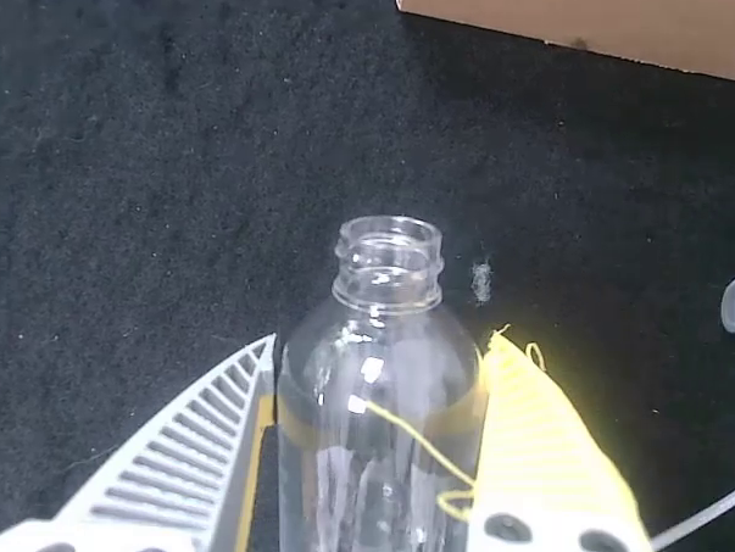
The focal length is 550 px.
| measured depth of the black tabletop @ <124, 174> | 18.5 centimetres. |
| the point at <15, 501> camera range | 17.8 centimetres. |
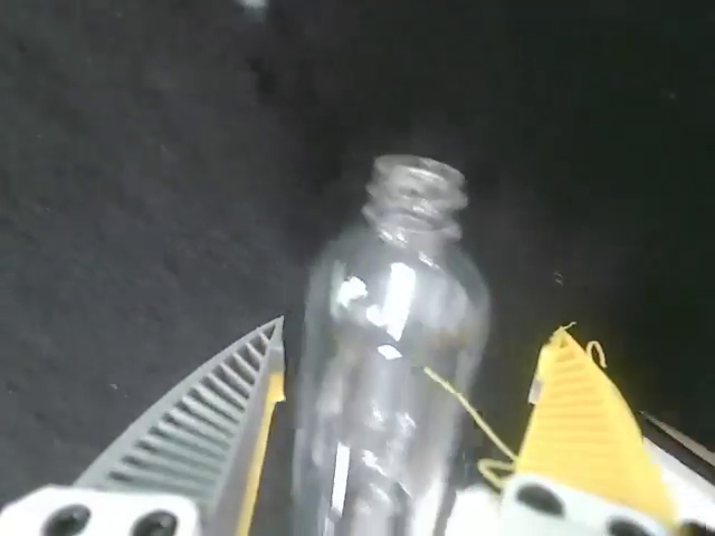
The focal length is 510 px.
| measured depth of the point at <540, 237> | 14.3 centimetres. |
| the point at <178, 24> camera range | 12.2 centimetres. |
